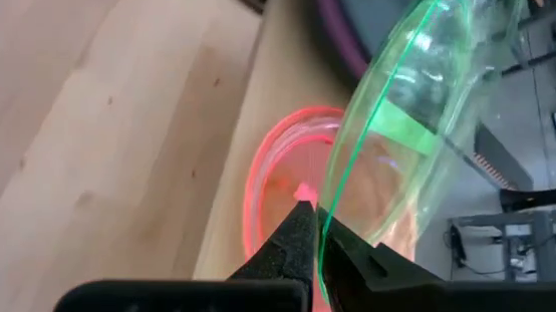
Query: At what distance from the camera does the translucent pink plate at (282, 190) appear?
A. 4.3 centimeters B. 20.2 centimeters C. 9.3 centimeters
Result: B
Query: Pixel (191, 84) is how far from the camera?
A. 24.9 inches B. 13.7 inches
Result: B
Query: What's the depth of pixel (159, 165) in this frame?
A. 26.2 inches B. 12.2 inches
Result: B
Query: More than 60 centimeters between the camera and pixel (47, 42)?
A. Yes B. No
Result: B
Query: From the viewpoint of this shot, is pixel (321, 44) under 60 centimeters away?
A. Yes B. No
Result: A
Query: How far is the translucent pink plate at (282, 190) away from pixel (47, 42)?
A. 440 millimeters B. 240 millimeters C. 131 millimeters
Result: B
